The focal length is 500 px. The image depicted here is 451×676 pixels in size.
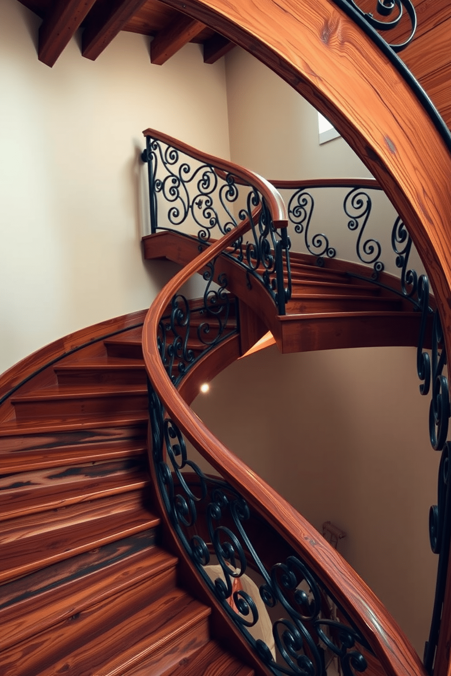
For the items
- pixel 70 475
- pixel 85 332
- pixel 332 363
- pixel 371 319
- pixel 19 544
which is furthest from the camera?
pixel 332 363

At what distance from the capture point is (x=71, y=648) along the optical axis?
6.66ft

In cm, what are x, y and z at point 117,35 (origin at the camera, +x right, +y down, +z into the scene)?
(-107, -302, 497)

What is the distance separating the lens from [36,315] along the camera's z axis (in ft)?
13.7

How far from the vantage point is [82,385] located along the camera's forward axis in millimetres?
3895

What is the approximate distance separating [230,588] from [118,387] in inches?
73.4

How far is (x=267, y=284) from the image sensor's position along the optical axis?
3.39 meters

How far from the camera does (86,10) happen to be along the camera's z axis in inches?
150

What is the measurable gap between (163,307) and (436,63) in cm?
197

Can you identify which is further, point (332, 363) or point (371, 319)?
point (332, 363)

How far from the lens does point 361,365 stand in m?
5.00

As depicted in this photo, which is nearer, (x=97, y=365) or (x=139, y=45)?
(x=97, y=365)

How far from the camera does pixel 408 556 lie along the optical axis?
462cm

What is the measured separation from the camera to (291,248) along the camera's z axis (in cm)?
568

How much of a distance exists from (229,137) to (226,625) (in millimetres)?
5412

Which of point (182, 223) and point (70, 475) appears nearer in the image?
point (70, 475)

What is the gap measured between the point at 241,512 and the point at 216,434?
3.98 m

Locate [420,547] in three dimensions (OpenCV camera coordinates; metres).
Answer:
(1.77, 1.90, 4.52)

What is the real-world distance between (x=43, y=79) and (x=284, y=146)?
2.55 m

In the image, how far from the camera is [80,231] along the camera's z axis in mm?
4539

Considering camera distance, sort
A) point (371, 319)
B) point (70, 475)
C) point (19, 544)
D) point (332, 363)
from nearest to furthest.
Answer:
point (19, 544)
point (70, 475)
point (371, 319)
point (332, 363)

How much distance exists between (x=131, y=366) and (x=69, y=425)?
0.74 m

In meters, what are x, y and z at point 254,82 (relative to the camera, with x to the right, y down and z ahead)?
(0.33, -2.95, 5.75)
